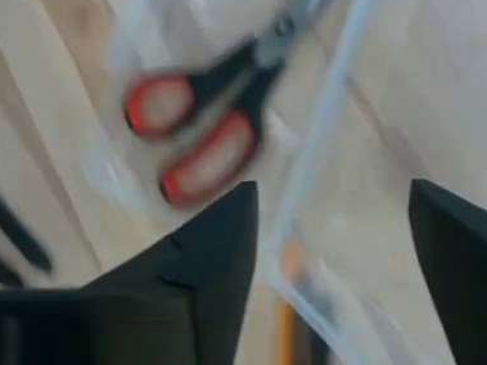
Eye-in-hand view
Depth-wise, along the approach, the scissors at x=167, y=99 lies in front of the fingers by 14.9 cm.
To bring the tool in line with the scissors at x=167, y=99, nudge it left.
